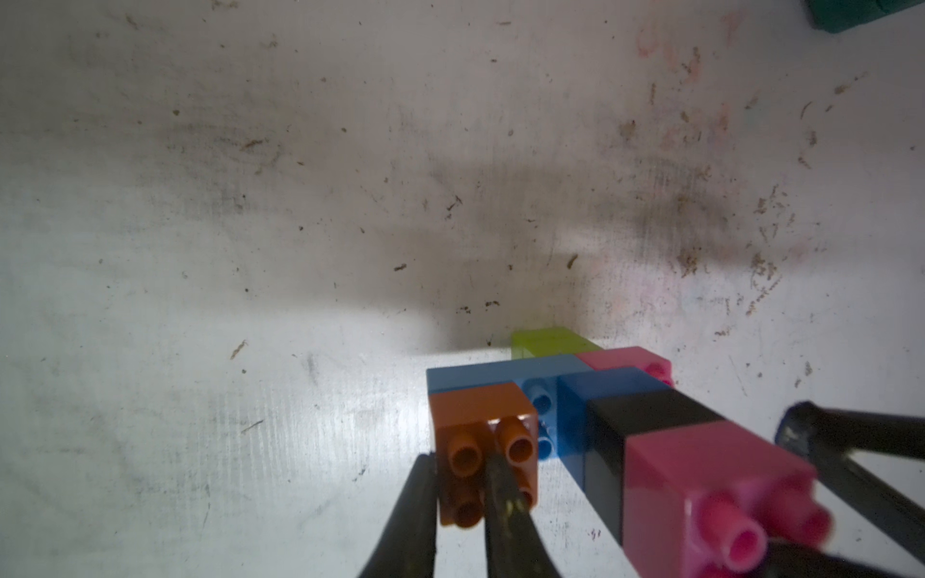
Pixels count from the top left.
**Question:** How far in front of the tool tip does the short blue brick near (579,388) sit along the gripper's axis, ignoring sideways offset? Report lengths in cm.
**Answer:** 1.7

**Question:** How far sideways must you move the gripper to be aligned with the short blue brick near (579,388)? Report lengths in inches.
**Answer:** 1.5 right

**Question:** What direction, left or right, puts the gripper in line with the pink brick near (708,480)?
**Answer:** right

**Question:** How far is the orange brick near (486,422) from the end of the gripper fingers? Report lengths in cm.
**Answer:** 1.8

